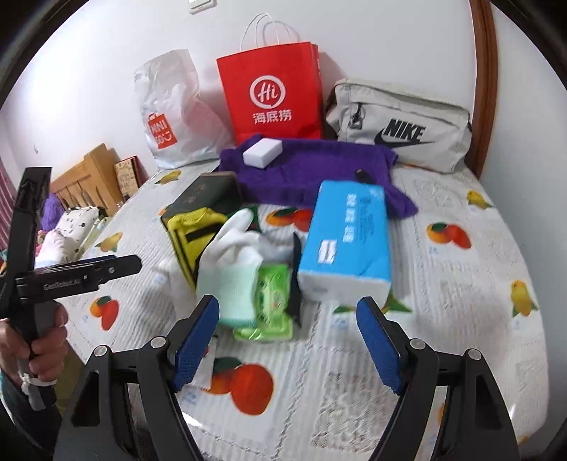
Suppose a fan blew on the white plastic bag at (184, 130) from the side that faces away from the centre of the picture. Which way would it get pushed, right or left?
right
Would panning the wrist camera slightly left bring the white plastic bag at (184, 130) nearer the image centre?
yes
